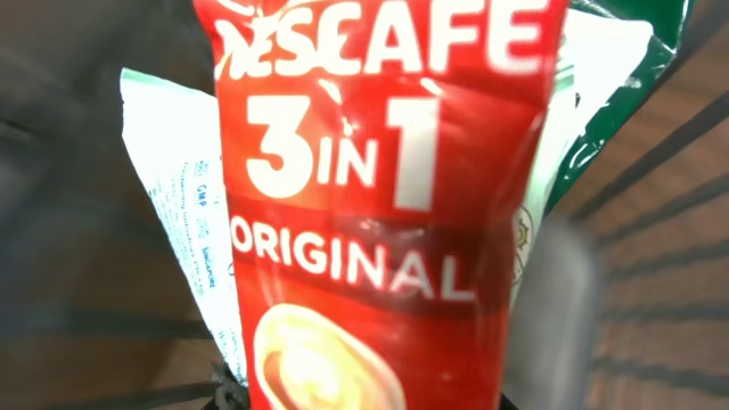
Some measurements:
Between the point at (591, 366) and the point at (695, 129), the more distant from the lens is the point at (591, 366).
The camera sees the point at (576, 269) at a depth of 11.7 inches.
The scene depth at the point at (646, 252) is 9.4 inches.
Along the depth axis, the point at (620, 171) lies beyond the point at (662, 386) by 1.4 inches.
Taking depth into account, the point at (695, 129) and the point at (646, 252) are 3.5 inches apart.
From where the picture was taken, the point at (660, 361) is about 8.2 inches away.
